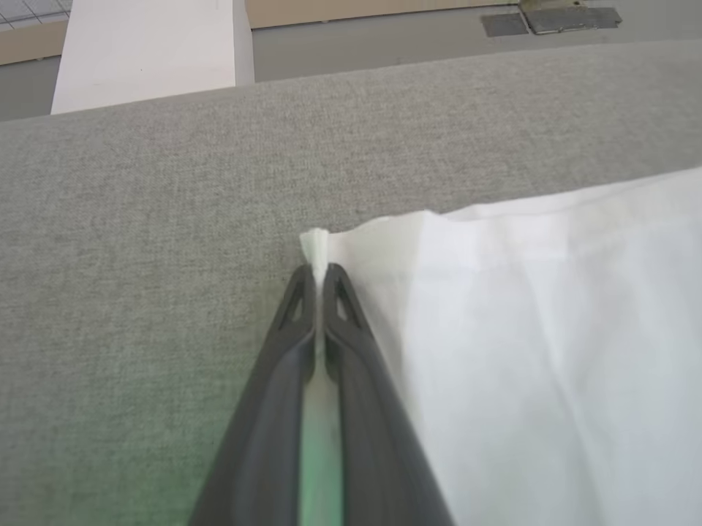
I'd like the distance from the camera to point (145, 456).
Estimated at 78 millimetres.
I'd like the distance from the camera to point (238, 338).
Estimated at 88 millimetres.
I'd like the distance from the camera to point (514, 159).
Estimated at 113 millimetres.
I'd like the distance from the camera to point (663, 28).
Estimated at 628 millimetres.
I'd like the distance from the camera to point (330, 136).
Estimated at 115 millimetres.
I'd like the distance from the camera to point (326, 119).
Estimated at 119 millimetres.
